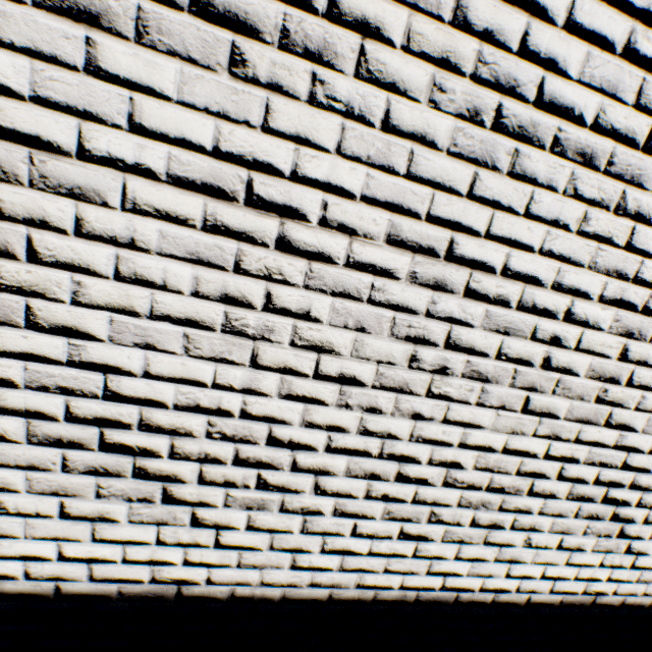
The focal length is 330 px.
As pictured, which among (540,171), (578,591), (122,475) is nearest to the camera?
(540,171)

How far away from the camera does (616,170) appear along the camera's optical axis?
127cm

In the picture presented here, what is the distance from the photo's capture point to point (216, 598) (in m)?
1.62

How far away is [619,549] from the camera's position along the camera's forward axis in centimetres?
200

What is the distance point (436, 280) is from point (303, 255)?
1.77ft

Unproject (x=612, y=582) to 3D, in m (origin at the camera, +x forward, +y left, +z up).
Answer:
(2.09, -1.84, -1.64)

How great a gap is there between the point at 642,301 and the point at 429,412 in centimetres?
109

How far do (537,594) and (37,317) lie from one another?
2979 mm

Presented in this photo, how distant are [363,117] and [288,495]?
1559 mm

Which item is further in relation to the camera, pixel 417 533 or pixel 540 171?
pixel 417 533

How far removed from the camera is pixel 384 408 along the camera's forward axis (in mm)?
1437

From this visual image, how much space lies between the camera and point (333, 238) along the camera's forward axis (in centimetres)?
119

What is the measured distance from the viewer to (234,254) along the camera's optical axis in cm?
115

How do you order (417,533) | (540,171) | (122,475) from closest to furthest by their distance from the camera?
(540,171), (122,475), (417,533)

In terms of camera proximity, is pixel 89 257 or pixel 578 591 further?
pixel 578 591

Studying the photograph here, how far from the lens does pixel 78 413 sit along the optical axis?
124 cm

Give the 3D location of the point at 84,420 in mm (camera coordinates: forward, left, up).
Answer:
(1247, 926, -360)

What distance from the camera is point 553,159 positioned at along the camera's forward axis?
4.01 feet

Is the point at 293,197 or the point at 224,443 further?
the point at 224,443

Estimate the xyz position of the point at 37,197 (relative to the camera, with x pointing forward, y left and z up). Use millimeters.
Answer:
(1014, 898, 401)

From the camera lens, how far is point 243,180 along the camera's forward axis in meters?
1.09

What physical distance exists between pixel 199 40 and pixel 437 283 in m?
1.11

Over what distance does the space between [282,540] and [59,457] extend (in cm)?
103
